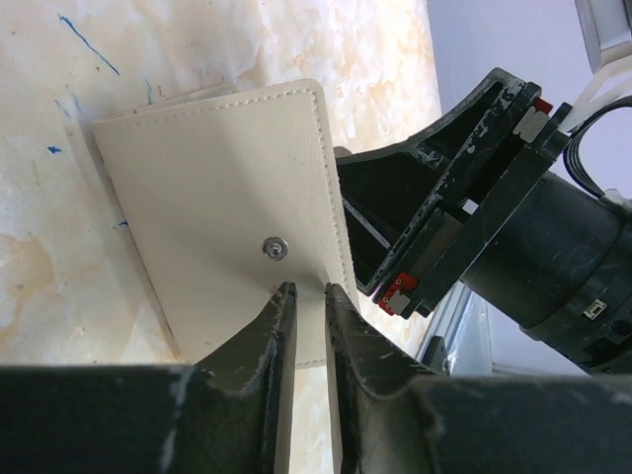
### Of the point at 183,267 and the point at 575,36, which is a longer way from the camera?
point at 575,36

### In this picture, how far from the camera is the point at 345,264 in millimetres? Number only.
154

### Next, the distance between the point at 334,248 and the point at 575,36. (in millimetres) Number only.
434

### Range to the point at 44,194 in millimetres? Number only.
133

### depth from camera for the point at 334,248
(in millimetres) Number only.
152

### Where along the depth axis is the point at 1,321, counting from the camera in millimetres? Number only.
124

